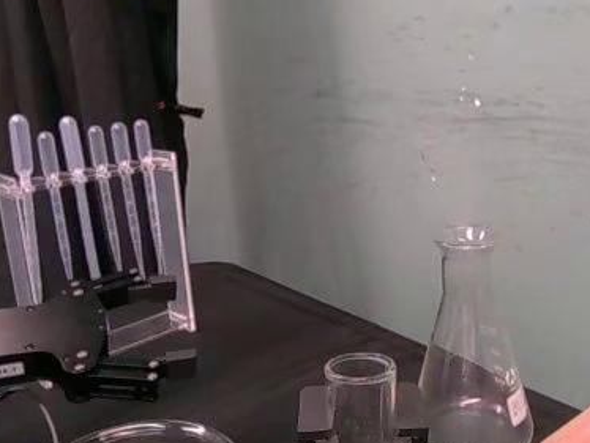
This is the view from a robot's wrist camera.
As seen in the photo, which lies farther from the camera: the spot at [321, 92] or the test tube at [360, 388]?
The spot at [321, 92]
Going by depth from the camera, is the spot at [467, 230] the nearer one relative to the spot at [507, 246]? (yes/no)
Yes
Of the spot at [311, 174] and the spot at [103, 115], which has the smaller depth?
The spot at [103, 115]
How far away does the spot at [530, 3] sit from the point where this was shot? Roughly is fine.
70cm
how far away is the spot at [368, 148] from the camera in this shot
Roughly is fine.
99cm
How far is the spot at [507, 246] to the test tube at [360, 388]? Roughly is fine.
71cm
